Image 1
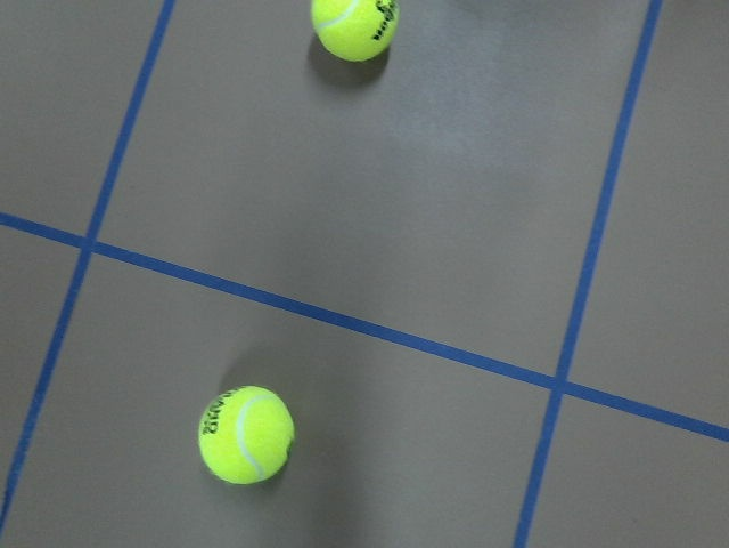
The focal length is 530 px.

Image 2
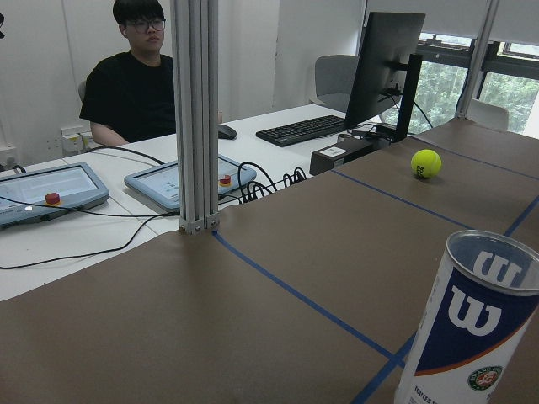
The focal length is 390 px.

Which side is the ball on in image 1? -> left
